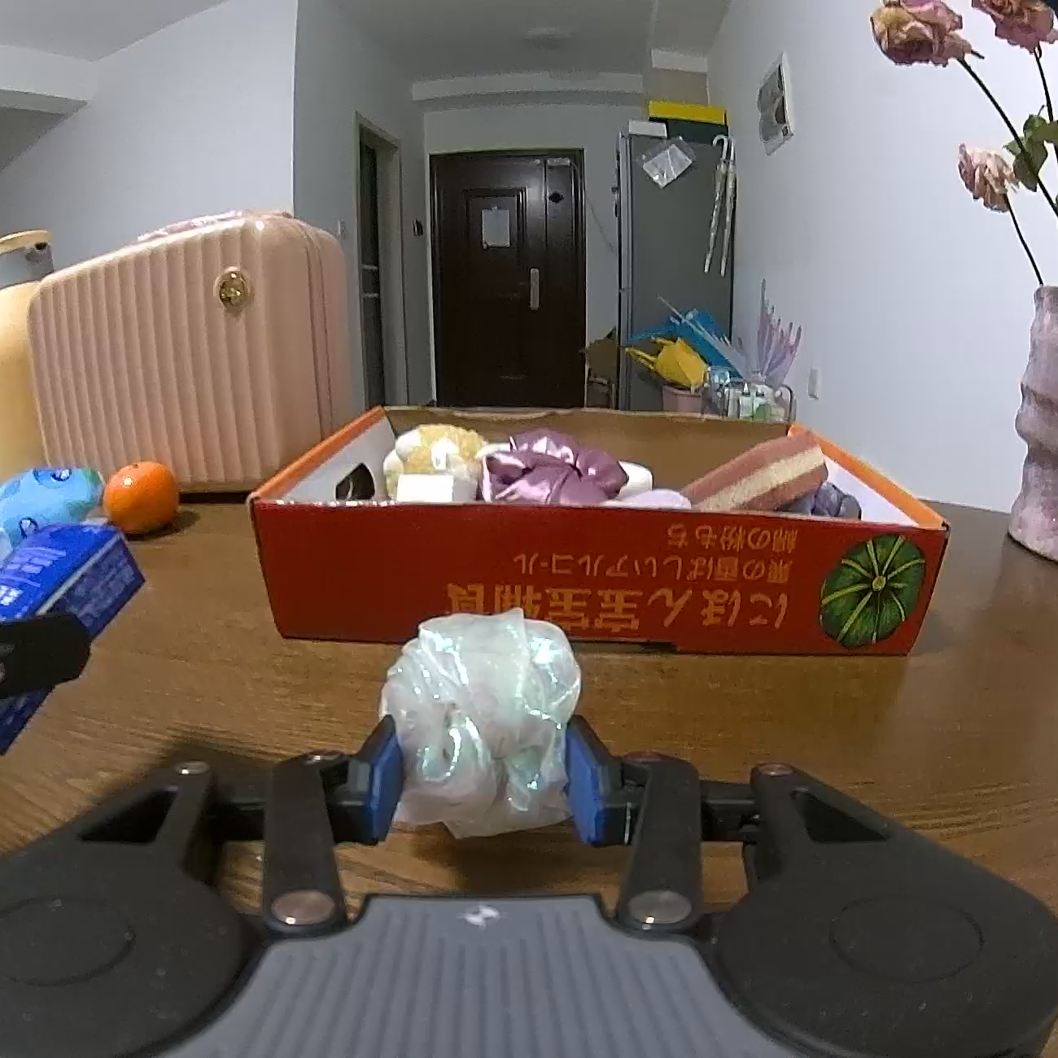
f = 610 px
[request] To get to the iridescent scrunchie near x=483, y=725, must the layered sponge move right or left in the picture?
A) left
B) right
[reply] A
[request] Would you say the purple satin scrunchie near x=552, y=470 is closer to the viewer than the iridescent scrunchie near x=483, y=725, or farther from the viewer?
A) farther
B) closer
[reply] A
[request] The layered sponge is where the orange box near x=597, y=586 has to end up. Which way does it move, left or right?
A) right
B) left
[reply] A
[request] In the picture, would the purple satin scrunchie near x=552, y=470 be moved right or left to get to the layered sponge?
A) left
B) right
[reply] B
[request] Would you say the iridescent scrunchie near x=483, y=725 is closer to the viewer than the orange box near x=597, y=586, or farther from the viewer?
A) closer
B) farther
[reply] A
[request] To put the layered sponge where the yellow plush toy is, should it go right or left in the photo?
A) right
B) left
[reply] B
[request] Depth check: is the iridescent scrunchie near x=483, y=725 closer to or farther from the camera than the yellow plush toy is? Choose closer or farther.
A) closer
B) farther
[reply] A
